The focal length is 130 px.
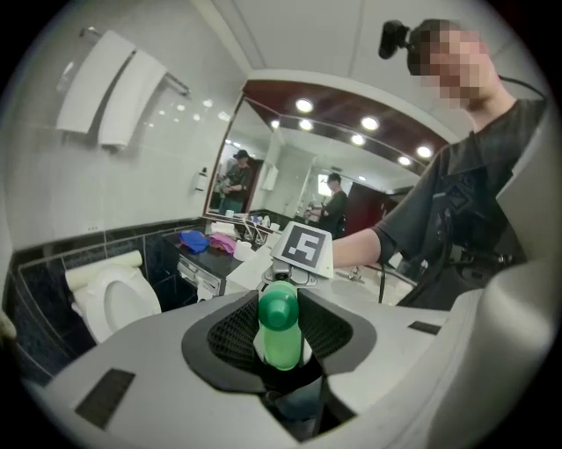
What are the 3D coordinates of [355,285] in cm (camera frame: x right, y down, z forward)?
(56.6, 46.1, 88.3)

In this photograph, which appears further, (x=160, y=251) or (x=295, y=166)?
(x=295, y=166)

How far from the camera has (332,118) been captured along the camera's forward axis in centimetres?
84.5

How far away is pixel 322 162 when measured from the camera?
2332 mm

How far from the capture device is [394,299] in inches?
30.34

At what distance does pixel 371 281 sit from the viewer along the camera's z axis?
96.8cm

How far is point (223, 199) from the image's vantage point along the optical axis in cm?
110.1

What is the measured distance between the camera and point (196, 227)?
97.0cm

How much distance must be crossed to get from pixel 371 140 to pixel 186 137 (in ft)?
4.506

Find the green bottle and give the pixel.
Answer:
(281,329)

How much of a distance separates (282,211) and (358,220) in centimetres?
142.3

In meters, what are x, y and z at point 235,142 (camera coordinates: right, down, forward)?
(-0.377, -0.678, 0.963)

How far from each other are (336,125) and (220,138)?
0.942 metres

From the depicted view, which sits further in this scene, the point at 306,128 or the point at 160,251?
the point at 306,128

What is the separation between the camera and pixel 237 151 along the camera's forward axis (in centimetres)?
102.0

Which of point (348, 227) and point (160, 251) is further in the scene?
point (348, 227)

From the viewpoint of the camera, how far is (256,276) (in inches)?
26.88

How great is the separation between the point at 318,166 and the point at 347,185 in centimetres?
64.8
